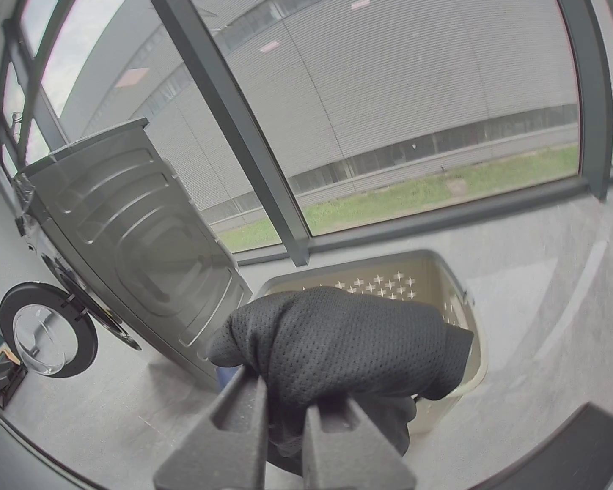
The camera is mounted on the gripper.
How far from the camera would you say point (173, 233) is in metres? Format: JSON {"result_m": 0.546}
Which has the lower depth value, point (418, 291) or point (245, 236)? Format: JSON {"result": "point (418, 291)"}
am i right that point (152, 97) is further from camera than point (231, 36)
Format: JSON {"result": true}
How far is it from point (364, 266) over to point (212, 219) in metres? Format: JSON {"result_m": 1.038}
